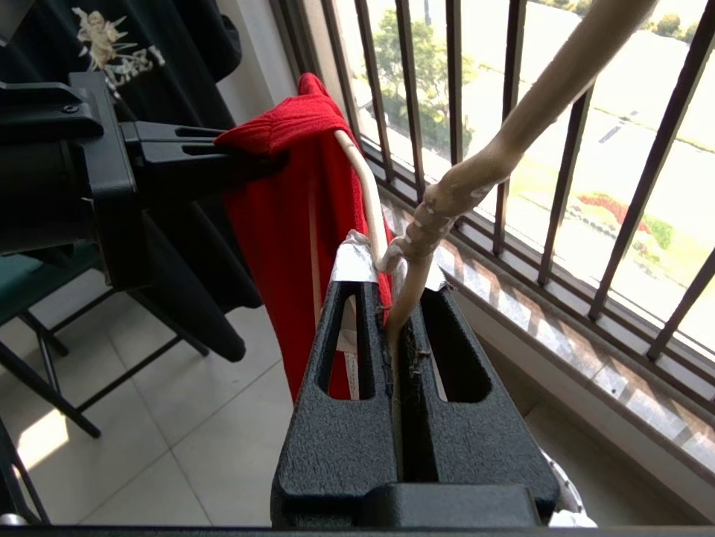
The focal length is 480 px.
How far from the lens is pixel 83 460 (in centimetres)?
152.9

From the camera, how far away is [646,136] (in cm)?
71.3

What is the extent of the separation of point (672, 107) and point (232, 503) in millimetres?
1339

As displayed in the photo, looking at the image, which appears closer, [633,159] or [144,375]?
[633,159]

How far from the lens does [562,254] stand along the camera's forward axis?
1042mm

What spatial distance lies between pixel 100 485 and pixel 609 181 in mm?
1608

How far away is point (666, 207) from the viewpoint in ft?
2.481

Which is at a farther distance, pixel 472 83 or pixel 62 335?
pixel 62 335

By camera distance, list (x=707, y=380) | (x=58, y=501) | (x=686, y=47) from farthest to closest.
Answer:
(x=58, y=501) → (x=707, y=380) → (x=686, y=47)

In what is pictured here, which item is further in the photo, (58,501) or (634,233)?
(58,501)

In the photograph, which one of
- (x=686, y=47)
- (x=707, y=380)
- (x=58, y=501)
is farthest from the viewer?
(x=58, y=501)

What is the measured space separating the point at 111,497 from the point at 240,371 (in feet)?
1.742

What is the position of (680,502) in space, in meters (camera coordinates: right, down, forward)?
(0.711, 0.515, 1.065)

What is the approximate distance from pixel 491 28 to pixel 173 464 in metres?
1.413

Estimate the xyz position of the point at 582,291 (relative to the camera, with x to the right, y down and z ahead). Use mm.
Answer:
(469, 49, 1012)

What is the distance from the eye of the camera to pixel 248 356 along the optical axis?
1584 mm

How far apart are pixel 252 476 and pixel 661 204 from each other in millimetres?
1193

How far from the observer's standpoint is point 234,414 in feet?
4.846

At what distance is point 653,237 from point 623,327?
0.804ft

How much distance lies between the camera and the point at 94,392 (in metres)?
1.668

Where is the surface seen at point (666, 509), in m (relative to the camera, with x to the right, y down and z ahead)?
(0.679, 0.530, 1.062)

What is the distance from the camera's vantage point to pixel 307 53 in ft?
4.662

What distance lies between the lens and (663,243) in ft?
2.638
